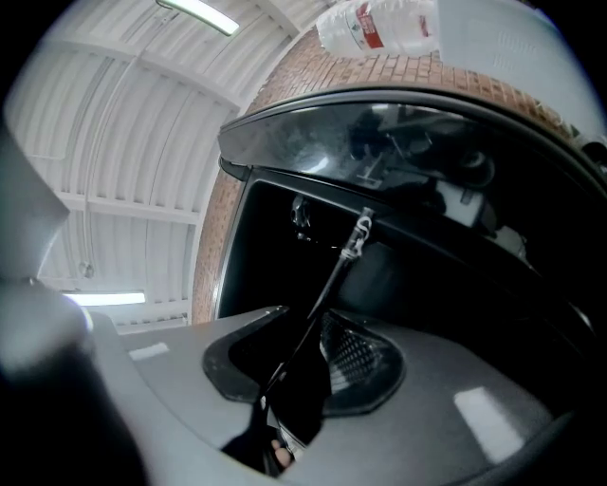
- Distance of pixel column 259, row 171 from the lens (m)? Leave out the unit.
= 0.171
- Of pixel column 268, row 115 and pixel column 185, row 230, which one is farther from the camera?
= pixel column 185, row 230
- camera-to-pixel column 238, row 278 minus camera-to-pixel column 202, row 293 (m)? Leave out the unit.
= -1.093
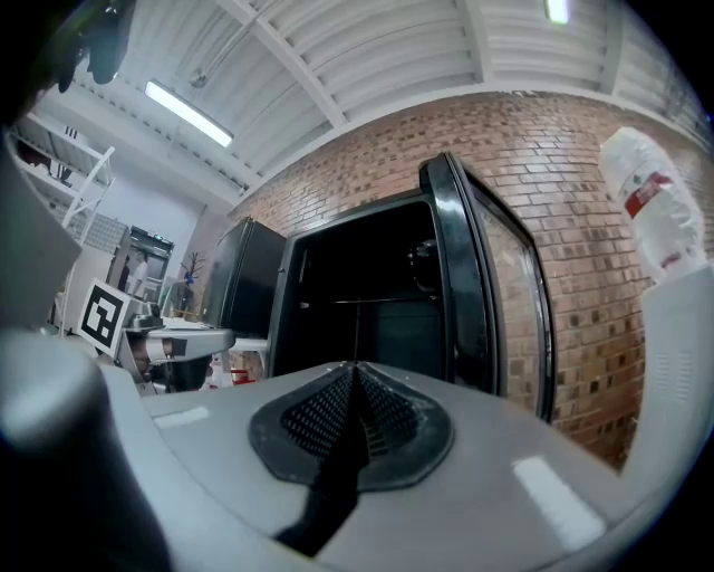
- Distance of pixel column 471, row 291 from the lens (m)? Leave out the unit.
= 0.138
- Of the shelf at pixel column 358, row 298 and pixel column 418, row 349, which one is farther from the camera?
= shelf at pixel column 358, row 298
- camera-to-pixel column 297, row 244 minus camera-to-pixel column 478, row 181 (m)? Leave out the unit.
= 0.189
